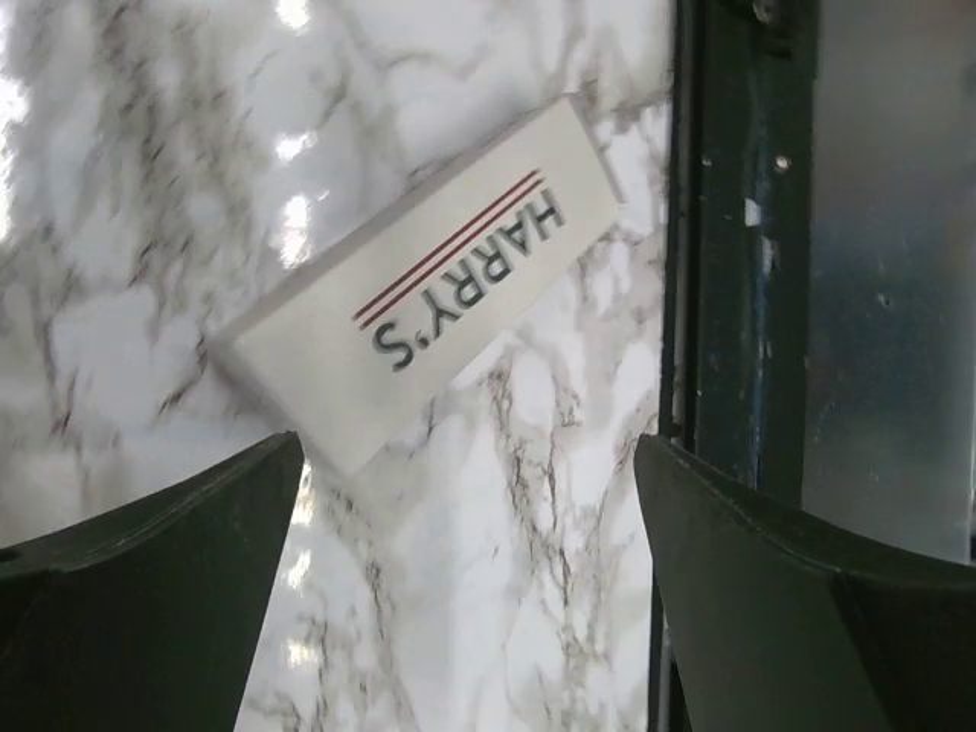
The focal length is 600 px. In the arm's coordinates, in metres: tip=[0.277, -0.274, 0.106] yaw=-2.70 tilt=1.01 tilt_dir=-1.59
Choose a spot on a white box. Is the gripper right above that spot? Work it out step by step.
White box: at (371, 328)
Spot straight below the gripper: (374, 429)
Offset right in the picture ≈ -0.002 m
Offset up in the picture ≈ 0.032 m
Picture right, in the arm's axes = (cos(yaw), sin(yaw)) = (cos(-2.70), sin(-2.70)) = (-0.904, -0.427)
Picture up, in the arm's axes = (-sin(yaw), cos(yaw)) = (0.427, -0.904)
Move = offset right · picture right + offset up · picture up = -0.002 · (-0.904, -0.427) + 0.032 · (0.427, -0.904) = (0.015, -0.028) m
New position = tip + move = (0.277, -0.274) + (0.015, -0.028) = (0.292, -0.302) m
Distance to move = √(0.015² + (-0.028)²) = 0.032 m
Lined up (within 0.02 m)? 0.032 ≥ 0.02, so no
